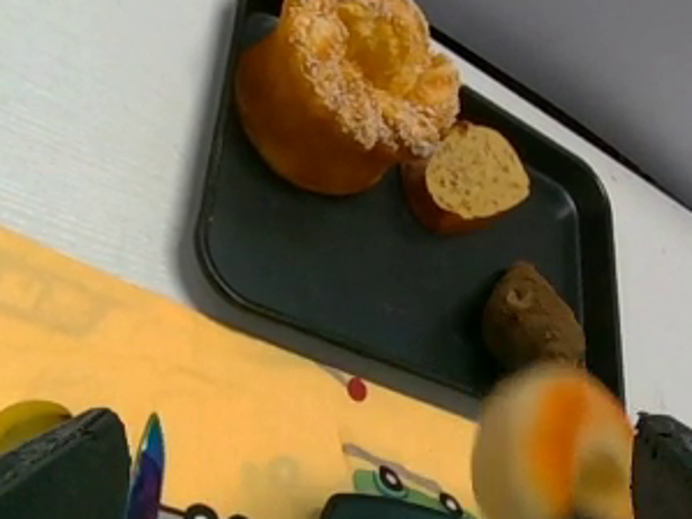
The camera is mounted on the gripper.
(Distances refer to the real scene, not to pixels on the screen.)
I'm wondering how far the spot at (x=352, y=281) is from the spot at (x=383, y=390). Reply in plain English.
Approximately 2.7 inches.
Please identify which of the spot at (x=276, y=167) and the spot at (x=612, y=232) is nearest the camera. Reply in plain English.
It's the spot at (x=276, y=167).
In terms of distance from the camera, by what margin does the spot at (x=570, y=49) exceed the spot at (x=352, y=281)? Reply in plain English.
I'd say 7.3 inches.
Give me the depth of the spot at (x=427, y=170). Reply in plain English.
About 23.7 inches.
Tell me the distance from the camera to the spot at (x=383, y=390). Reply in plain English.
Its depth is about 21.0 inches.
Straight-line distance, the spot at (x=570, y=49) to the spot at (x=427, y=170)? Reply in plain English.
8.6 inches or so.
